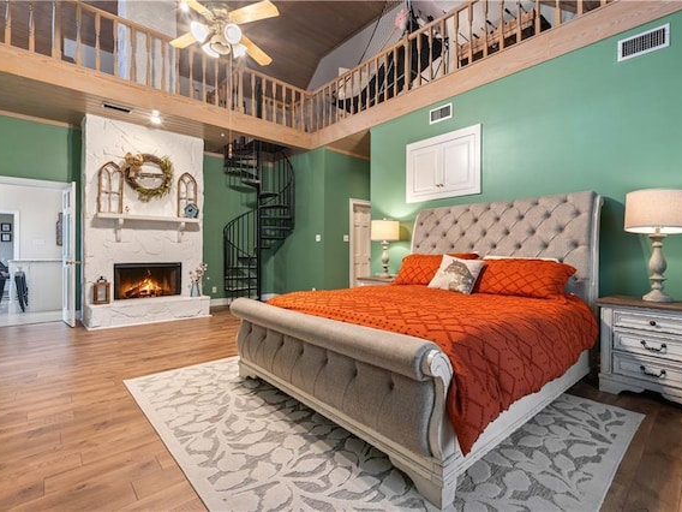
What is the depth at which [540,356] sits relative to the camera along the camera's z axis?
5.69 feet

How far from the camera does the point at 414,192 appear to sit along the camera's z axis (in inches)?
176

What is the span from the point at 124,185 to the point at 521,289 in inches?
209

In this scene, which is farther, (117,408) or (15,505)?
(117,408)

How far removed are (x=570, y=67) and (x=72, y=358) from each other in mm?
5393

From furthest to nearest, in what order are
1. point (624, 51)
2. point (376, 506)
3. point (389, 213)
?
1. point (389, 213)
2. point (624, 51)
3. point (376, 506)

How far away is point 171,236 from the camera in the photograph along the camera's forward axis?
553cm

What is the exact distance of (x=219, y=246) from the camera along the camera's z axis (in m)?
6.71

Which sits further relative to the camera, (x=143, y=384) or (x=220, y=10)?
(x=220, y=10)

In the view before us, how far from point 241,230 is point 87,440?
5.29 m

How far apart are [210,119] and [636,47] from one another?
4.91 meters

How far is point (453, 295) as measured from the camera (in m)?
2.68

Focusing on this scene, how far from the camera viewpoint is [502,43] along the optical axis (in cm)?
356

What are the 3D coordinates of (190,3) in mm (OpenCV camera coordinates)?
(-1325, -2233, 3100)

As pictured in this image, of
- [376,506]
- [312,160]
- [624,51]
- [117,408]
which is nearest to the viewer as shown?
[376,506]

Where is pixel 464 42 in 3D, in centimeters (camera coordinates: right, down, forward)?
(177, -305, 488)

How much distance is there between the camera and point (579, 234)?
280 centimetres

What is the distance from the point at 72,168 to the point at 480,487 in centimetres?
634

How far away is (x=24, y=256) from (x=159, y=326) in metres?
4.03

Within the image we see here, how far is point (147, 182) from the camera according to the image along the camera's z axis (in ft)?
17.3

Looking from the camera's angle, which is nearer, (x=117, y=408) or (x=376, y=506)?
(x=376, y=506)

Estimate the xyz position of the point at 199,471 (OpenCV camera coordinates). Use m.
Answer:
(-0.65, 1.00, 1.63)

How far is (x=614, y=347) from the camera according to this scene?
7.88 ft
